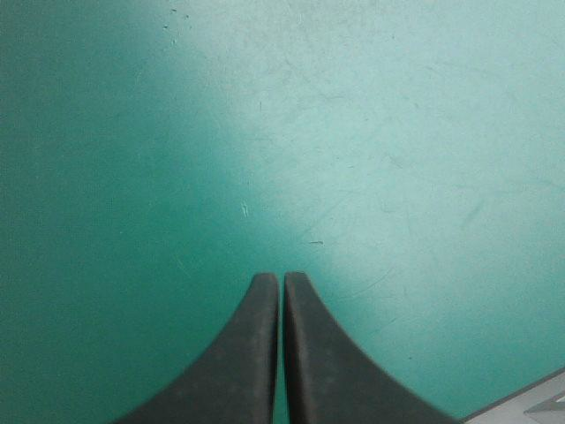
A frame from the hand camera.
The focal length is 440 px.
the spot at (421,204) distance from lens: 27.1 cm.
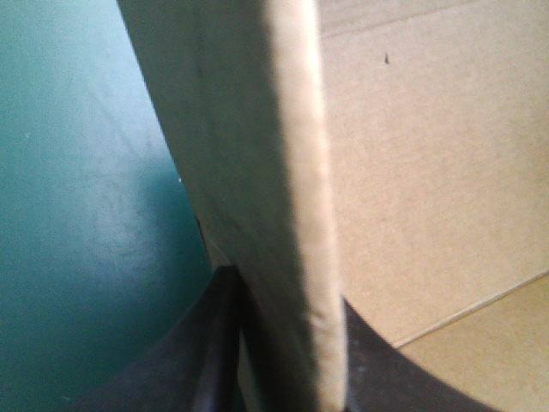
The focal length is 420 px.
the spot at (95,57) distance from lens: 22.4 cm.
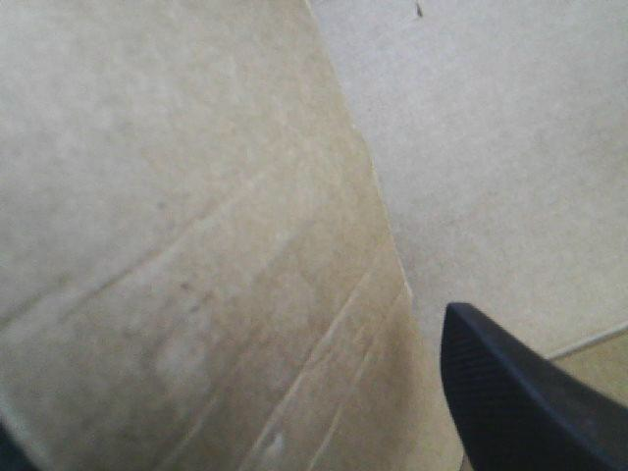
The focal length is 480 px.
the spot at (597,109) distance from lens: 16.4 cm.
